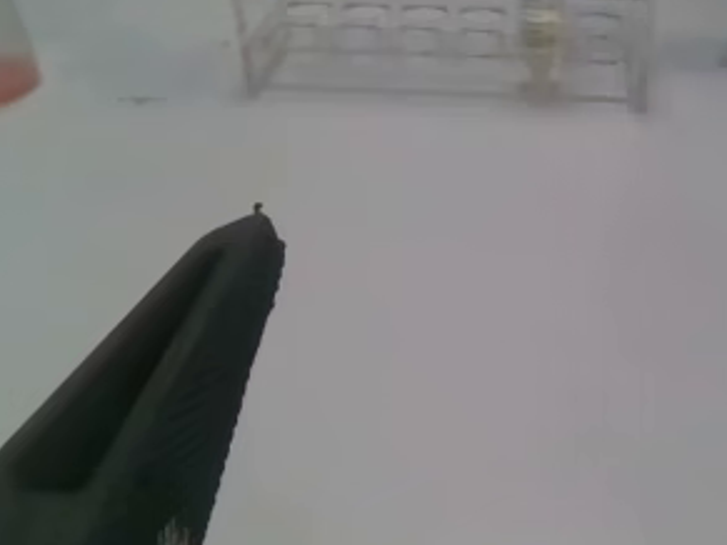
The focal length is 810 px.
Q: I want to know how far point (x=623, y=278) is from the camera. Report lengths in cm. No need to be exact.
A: 35 cm
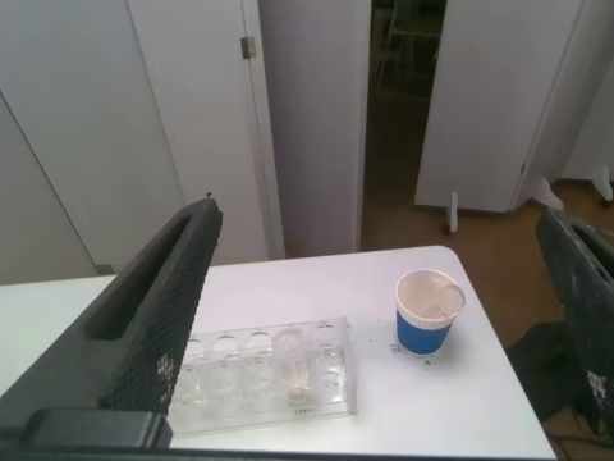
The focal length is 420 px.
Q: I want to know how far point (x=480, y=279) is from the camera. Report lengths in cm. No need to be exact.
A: 147 cm
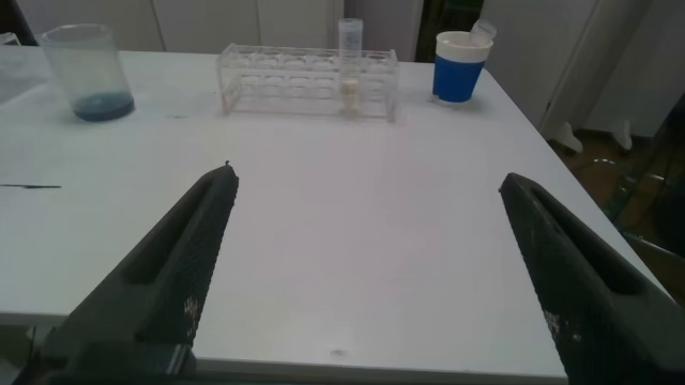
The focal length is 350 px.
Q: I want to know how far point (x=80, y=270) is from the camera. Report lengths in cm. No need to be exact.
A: 28 cm
